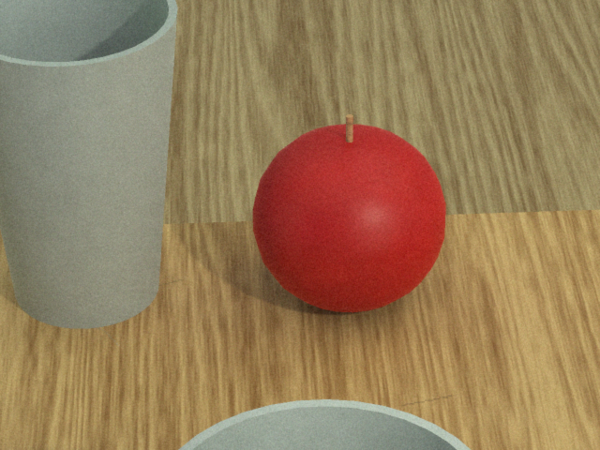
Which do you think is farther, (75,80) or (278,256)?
(278,256)

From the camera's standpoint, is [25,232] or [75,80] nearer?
[75,80]

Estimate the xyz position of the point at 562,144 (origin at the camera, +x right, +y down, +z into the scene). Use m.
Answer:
(0.299, -0.091, 2.480)

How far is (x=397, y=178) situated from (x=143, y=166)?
88mm

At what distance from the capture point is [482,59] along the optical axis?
265.3cm

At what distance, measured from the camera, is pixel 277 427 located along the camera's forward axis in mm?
579

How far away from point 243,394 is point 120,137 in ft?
0.323

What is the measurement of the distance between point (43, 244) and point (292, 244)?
87 mm

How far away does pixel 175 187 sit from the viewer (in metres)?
2.410

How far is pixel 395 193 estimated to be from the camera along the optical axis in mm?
758

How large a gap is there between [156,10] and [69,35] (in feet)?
0.131

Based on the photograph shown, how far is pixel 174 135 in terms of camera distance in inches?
98.67

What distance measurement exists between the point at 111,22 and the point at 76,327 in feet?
0.364

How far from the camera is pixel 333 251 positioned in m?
0.755

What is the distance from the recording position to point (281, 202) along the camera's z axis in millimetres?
763

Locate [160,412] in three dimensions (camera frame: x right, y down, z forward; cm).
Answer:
(-4.8, 6.4, 74.5)

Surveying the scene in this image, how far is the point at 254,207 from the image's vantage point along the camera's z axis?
2.564 feet

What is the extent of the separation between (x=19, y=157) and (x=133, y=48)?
0.187 feet

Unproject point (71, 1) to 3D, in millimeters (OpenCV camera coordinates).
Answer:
(-82, -80, 782)

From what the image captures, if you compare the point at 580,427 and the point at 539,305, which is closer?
the point at 580,427

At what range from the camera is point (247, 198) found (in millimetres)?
2390
